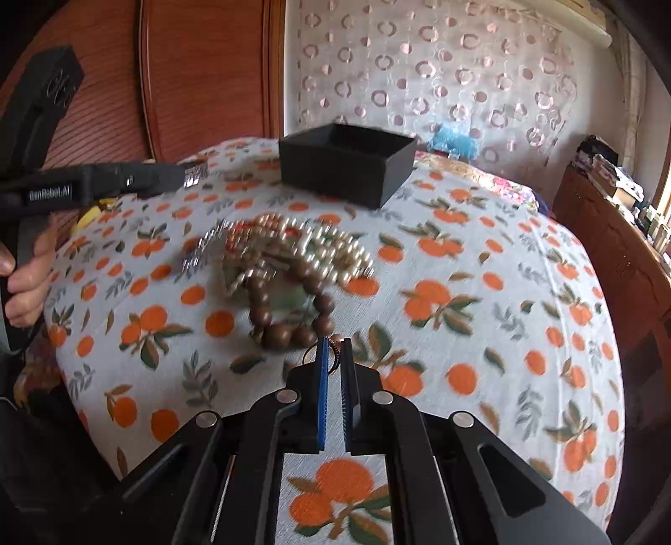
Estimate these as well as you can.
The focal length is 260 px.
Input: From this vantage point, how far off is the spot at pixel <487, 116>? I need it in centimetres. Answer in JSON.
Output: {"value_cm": 138.8}
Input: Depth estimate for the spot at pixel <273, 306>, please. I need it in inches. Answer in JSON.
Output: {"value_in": 6.6}
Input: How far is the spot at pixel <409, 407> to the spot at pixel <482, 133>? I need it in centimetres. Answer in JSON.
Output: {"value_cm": 216.2}
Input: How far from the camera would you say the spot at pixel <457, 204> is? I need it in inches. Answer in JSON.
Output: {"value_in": 11.0}
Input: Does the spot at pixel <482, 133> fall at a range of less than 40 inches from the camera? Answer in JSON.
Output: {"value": false}
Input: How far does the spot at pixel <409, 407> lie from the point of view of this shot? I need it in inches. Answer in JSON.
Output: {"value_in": 2.8}
